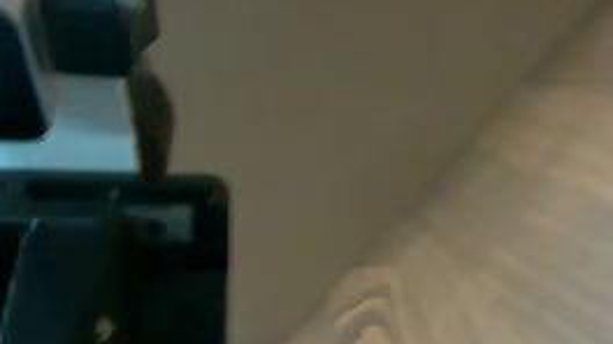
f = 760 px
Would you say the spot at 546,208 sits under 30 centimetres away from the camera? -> No
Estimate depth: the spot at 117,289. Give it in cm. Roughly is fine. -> Roughly 18 centimetres from the viewpoint.
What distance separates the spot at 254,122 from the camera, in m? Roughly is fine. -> 0.94 metres from the camera.
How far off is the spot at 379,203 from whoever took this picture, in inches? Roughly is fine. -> 38 inches, roughly.
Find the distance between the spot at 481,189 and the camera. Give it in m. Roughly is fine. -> 0.80 metres from the camera.
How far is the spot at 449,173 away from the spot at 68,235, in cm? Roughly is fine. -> About 79 centimetres, straight-line.
